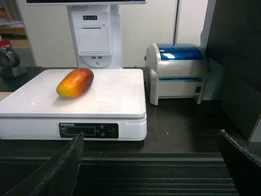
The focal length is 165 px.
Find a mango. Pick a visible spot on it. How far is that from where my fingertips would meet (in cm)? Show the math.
Where the fingertips would meet: at (148, 138), depth ~ 10.1 cm
Mango: at (75, 82), depth ~ 38.0 cm
Ahead = object depth - fingertip depth = 38.0 - 10.1 = 27.9 cm
Right of the fingertips ~ -14.3 cm
Down from the fingertips ~ -6.5 cm
Distance = sqrt(ahead**2 + right**2 + down**2) = sqrt(27.9**2 + (-14.3)**2 + (-6.5)**2) = 32.0 cm
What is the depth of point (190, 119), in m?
0.473
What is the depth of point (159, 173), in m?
0.400
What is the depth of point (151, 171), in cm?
39.7
